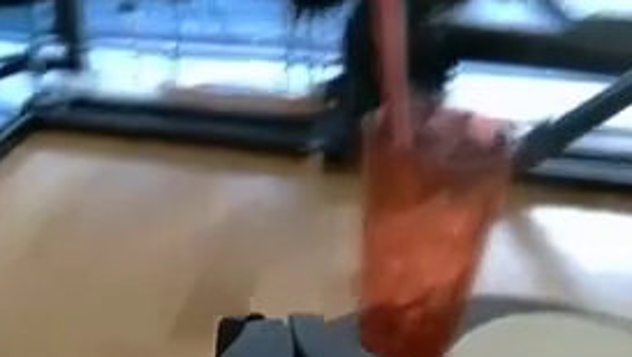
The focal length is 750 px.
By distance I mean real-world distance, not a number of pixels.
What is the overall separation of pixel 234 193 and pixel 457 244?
30.9 cm

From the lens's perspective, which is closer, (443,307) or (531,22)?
(443,307)

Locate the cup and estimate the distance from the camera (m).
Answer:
(427, 249), 0.462 m

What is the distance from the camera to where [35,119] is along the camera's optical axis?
82.0 centimetres

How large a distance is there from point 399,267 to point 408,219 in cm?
3.4

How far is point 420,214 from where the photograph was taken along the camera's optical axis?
0.45m

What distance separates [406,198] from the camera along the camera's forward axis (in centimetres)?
45.5

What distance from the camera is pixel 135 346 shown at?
50.6 cm

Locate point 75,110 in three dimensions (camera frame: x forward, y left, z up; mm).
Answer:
(844, 280, 79)

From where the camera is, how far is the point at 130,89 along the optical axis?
0.91m

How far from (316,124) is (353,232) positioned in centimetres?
20.2

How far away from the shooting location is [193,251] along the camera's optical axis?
2.040 ft

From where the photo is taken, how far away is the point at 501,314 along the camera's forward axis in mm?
567

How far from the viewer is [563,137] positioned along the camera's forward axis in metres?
0.77

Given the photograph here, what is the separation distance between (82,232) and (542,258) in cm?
39.6

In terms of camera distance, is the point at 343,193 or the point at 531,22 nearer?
the point at 343,193

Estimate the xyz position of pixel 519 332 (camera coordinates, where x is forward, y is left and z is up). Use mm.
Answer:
(453, -117, -91)
